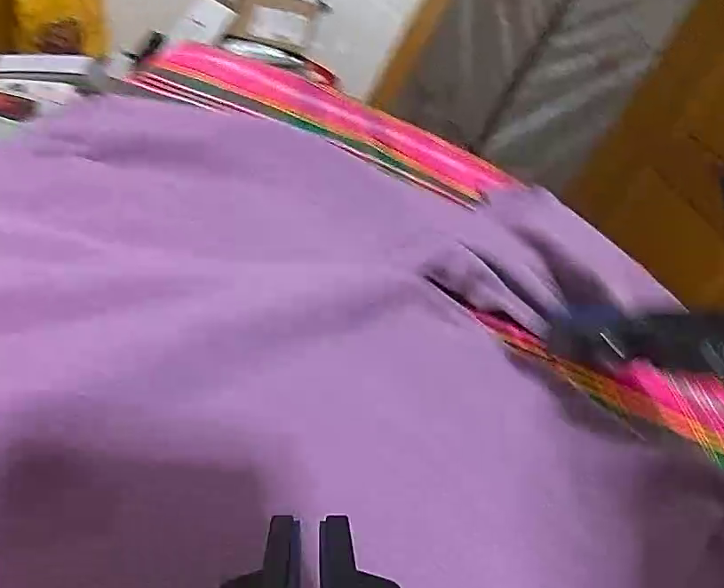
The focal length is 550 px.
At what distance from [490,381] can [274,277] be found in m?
0.122

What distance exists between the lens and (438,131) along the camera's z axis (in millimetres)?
1786

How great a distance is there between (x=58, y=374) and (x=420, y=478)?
0.138m

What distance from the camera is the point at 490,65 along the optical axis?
5.437ft

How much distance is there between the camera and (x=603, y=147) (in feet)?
5.820

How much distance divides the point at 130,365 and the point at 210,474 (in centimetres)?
4.8

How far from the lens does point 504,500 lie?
21.6 centimetres

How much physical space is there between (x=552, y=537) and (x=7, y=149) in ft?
1.100

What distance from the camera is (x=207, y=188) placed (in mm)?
287

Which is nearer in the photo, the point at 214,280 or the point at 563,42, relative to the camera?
the point at 214,280

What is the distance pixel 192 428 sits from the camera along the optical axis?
0.167 metres

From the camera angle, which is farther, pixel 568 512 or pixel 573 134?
pixel 573 134

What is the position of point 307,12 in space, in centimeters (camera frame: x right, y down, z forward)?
(-11.4, -68.5, 119.0)

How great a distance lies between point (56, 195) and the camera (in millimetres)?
228

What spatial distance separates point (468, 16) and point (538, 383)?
1586 millimetres

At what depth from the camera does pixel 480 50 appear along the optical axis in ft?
5.323

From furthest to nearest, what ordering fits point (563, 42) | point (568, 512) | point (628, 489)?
point (563, 42)
point (628, 489)
point (568, 512)

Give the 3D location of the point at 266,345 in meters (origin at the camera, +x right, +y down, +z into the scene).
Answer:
(-0.037, 0.020, 0.210)

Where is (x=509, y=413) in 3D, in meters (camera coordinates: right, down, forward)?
(0.075, 0.058, 0.262)

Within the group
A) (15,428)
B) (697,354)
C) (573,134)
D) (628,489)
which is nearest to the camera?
(15,428)

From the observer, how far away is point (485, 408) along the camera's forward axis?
0.256m

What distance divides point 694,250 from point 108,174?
4.308 ft
